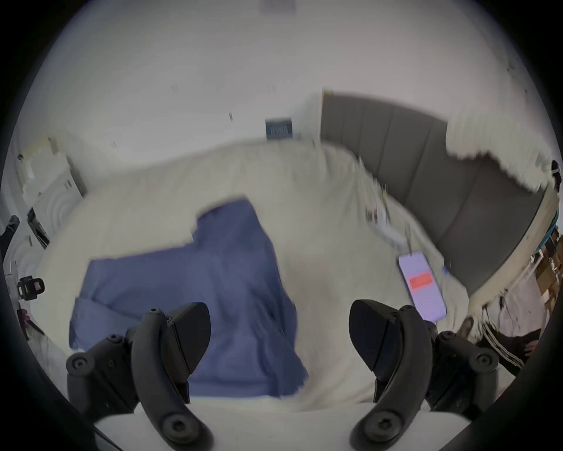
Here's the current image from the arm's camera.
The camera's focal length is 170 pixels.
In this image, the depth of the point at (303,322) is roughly 261 mm.
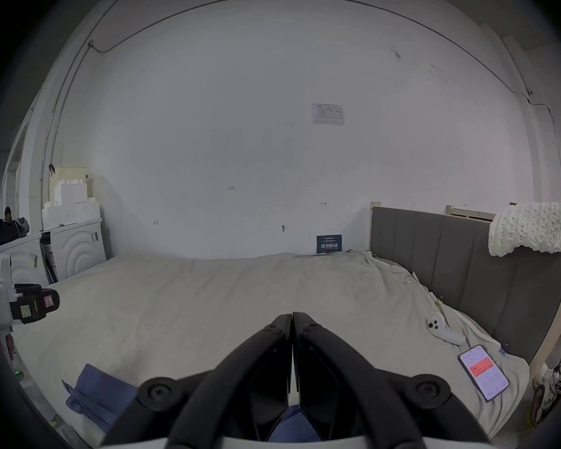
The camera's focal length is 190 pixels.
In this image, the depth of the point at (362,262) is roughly 906 mm.
